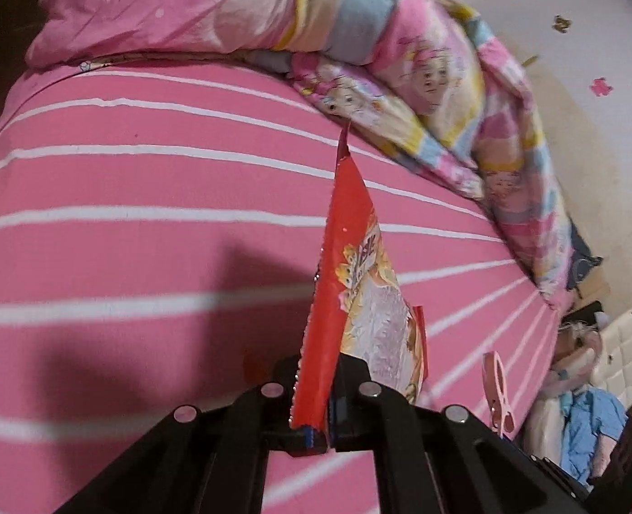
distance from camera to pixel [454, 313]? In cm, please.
34.1 cm.
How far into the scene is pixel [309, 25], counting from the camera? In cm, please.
26.9 cm.
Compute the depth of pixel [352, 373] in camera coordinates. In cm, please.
9.0 cm.
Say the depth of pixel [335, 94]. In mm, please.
350 mm.
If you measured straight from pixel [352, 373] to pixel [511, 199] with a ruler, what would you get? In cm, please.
75.9 cm.
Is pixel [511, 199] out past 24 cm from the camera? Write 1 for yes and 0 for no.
1
